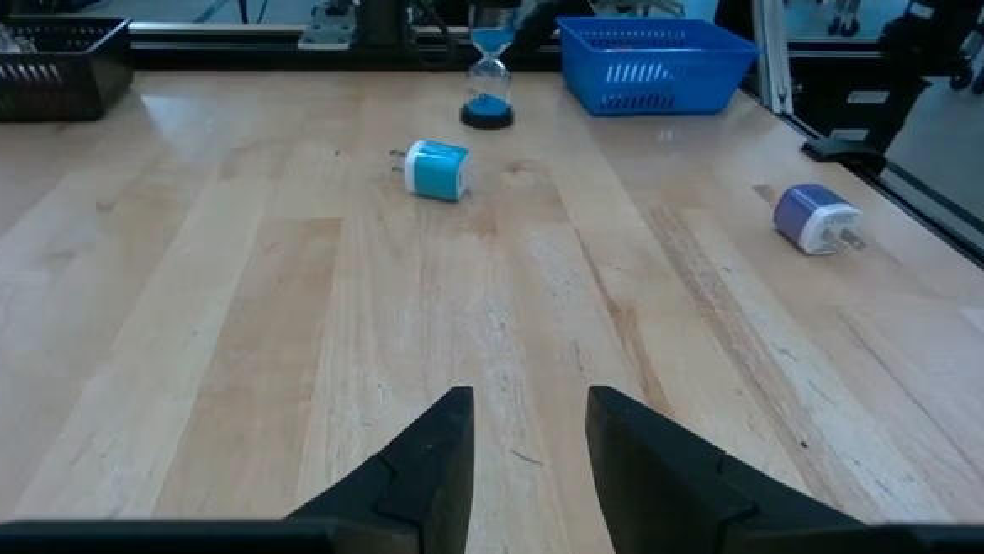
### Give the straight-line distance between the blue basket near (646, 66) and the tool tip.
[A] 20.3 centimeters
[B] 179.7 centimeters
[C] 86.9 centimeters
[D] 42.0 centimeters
[D] 42.0 centimeters

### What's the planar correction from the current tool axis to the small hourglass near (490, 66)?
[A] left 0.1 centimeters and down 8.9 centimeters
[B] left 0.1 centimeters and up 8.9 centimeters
[B] left 0.1 centimeters and up 8.9 centimeters

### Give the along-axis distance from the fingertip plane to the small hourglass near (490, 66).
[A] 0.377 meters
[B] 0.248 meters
[A] 0.377 meters

